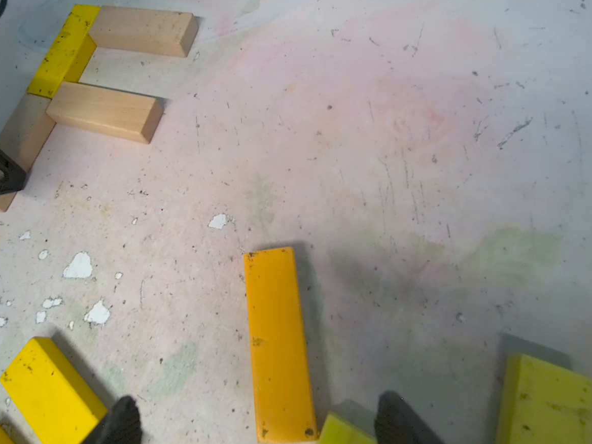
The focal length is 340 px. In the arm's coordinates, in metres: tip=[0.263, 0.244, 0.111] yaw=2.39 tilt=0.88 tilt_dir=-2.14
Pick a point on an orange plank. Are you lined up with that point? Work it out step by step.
Orange plank: pixel (279, 346)
Going straight down, the gripper lands at: (285, 389)
Gap right in the picture: about -0.002 m
Gap up in the picture: about 0.018 m
Picture right, in the arm's axes = (cos(yaw), sin(yaw)) = (cos(2.39), sin(2.39)) = (-0.731, 0.683)
Picture up, in the arm's axes = (-sin(yaw), cos(yaw)) = (-0.683, -0.731)
Move = gap right * picture right + gap up * picture up = -0.002 * (-0.731, 0.683) + 0.018 * (-0.683, -0.731) = (-0.011, -0.015) m
New position = tip + move = (0.263, 0.244) + (-0.011, -0.015) = (0.252, 0.229) m
Distance to move = sqrt((-0.011)^2 + (-0.015)^2) = 0.019 m
Lined up (within 0.02 m)? 0.019 < 0.02, so yes
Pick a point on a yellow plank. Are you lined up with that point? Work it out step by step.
Yellow plank: pixel (65, 49)
Going straight down, the gripper lands at: (285, 389)
Gap right in the picture: about -0.178 m
Gap up in the picture: about 0.240 m
Picture right, in the arm's axes = (cos(yaw), sin(yaw)) = (cos(2.39), sin(2.39)) = (-0.731, 0.683)
Picture up, in the arm's axes = (-sin(yaw), cos(yaw)) = (-0.683, -0.731)
Move = gap right * picture right + gap up * picture up = -0.178 * (-0.731, 0.683) + 0.240 * (-0.683, -0.731) = (-0.034, -0.297) m
New position = tip + move = (0.263, 0.244) + (-0.034, -0.297) = (0.229, -0.053) m
Distance to move = sqrt((-0.034)^2 + (-0.297)^2) = 0.299 m
Lined up (within 0.02 m)? 0.299 >= 0.02, so no
